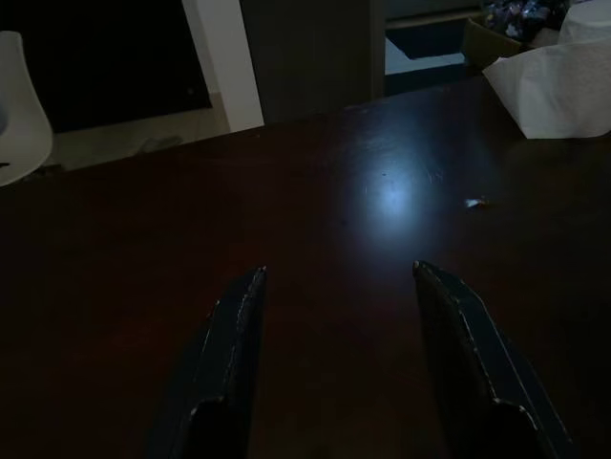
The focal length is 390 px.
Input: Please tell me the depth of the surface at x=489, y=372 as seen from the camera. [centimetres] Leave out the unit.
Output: 7.0
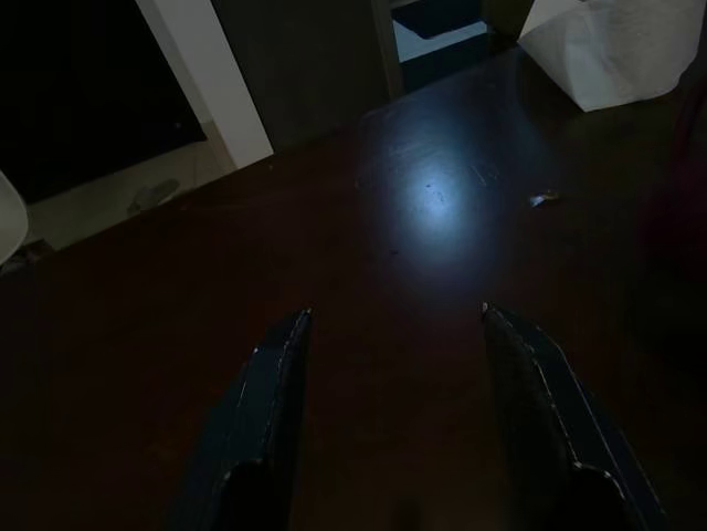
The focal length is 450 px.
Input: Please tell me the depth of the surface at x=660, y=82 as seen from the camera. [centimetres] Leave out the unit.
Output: 36.9
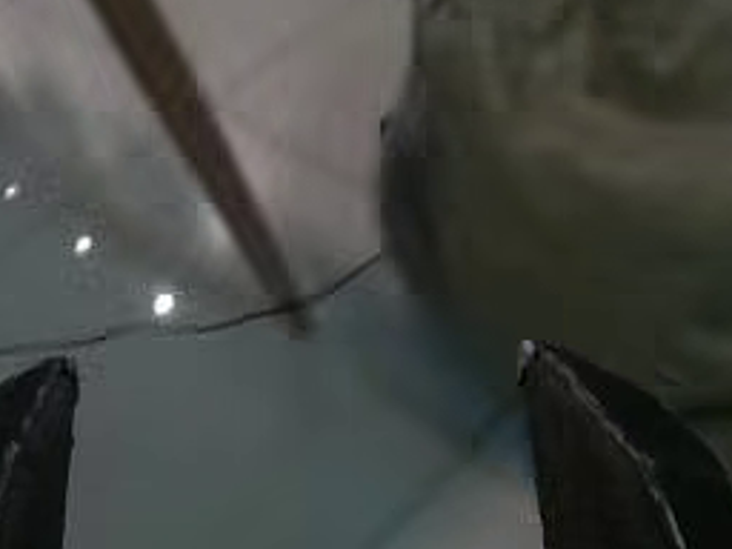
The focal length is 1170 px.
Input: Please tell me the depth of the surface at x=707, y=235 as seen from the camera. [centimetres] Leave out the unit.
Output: 73.5
